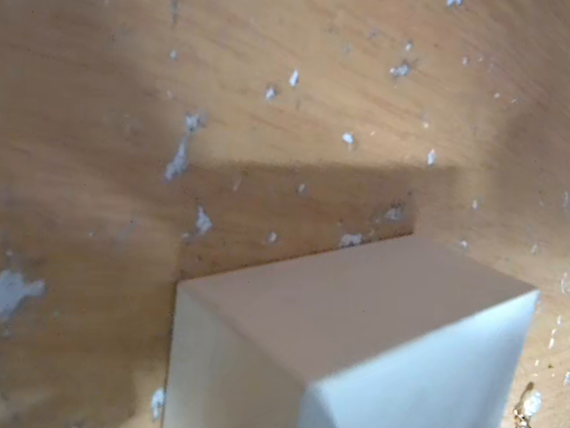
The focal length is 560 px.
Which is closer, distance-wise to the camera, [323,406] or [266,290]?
[323,406]

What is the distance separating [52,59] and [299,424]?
62 millimetres

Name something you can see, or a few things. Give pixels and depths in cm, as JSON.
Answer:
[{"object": "white cardboard box", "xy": [337, 334], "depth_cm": 9.9}]

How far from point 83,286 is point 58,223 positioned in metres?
0.012

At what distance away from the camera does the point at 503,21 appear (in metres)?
0.159

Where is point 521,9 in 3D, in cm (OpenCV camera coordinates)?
(6.7, -5.5, 16.4)

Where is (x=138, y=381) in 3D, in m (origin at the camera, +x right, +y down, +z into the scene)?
(-0.029, 0.030, 0.109)

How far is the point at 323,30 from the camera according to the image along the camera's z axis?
11.3 cm

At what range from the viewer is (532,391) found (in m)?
0.281

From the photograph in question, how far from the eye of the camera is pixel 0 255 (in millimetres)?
82

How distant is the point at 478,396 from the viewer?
0.421 feet

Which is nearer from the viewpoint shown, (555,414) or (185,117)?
(185,117)

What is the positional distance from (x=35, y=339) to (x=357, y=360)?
5.3 centimetres

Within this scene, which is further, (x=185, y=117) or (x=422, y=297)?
(x=422, y=297)

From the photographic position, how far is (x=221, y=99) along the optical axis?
100mm

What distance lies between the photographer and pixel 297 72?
0.112 metres

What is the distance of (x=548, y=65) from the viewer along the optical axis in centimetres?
18.8

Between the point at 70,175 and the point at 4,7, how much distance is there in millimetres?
25
